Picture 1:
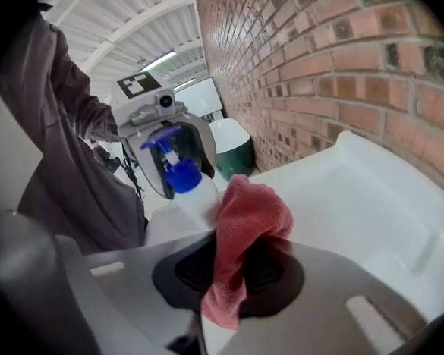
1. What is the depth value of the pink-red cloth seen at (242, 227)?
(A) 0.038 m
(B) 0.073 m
B
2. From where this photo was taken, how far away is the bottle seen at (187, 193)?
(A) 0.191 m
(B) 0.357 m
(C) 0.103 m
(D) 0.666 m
C
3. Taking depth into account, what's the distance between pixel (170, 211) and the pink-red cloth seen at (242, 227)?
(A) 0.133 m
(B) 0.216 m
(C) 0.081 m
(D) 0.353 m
B
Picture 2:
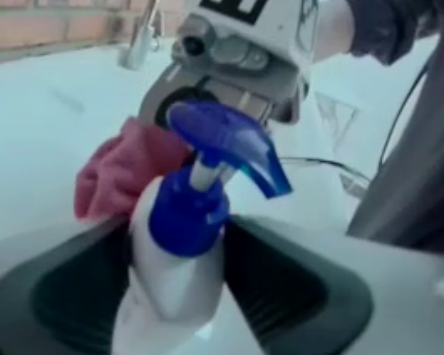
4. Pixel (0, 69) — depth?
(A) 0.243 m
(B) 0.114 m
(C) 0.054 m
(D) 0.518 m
A
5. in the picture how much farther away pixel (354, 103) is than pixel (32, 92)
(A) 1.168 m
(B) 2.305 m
A
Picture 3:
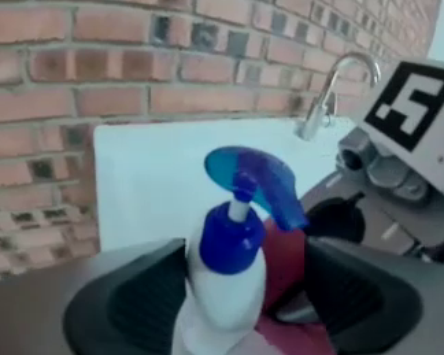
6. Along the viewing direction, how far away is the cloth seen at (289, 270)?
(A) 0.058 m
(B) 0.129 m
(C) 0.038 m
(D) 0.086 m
B
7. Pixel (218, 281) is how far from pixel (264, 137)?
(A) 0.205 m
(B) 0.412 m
B
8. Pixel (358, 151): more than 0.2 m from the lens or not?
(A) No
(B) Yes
A
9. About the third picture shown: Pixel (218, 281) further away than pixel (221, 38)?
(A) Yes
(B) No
B
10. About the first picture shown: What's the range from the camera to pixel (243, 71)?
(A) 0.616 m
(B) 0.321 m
A
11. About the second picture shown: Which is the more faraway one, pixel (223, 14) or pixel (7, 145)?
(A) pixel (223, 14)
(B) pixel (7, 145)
B
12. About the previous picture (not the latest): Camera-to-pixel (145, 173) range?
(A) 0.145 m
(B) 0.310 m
A
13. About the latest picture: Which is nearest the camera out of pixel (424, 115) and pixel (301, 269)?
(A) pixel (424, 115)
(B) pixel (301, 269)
A
